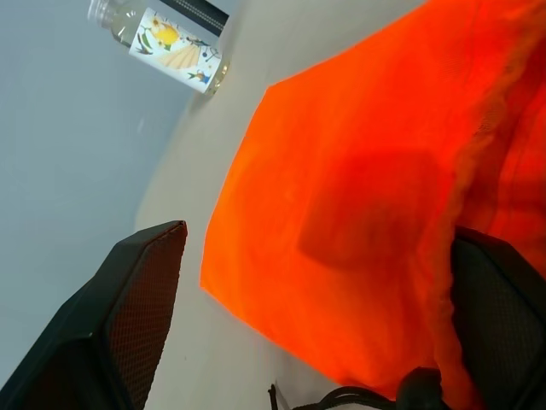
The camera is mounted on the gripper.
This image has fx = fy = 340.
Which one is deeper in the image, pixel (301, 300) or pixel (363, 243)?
Pixel (301, 300).
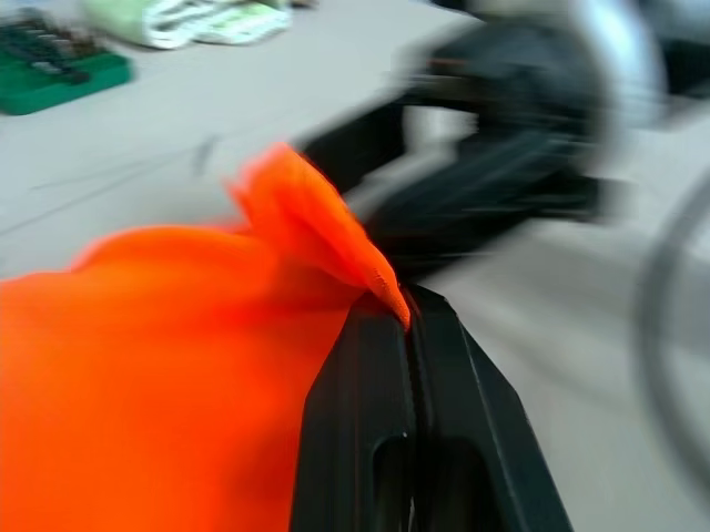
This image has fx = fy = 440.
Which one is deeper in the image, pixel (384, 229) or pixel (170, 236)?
Pixel (170, 236).
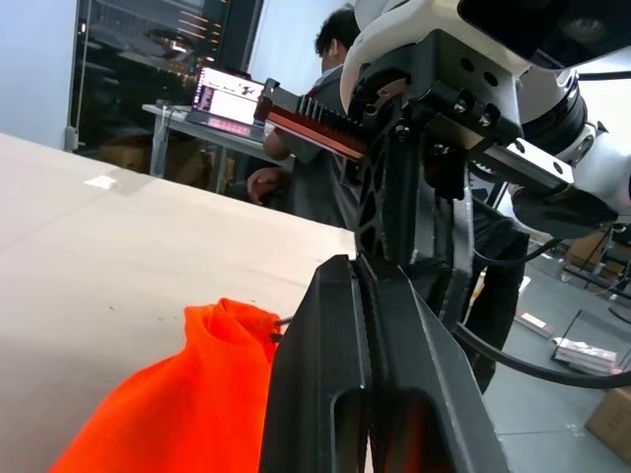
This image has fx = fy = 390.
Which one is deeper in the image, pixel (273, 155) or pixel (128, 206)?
Pixel (273, 155).
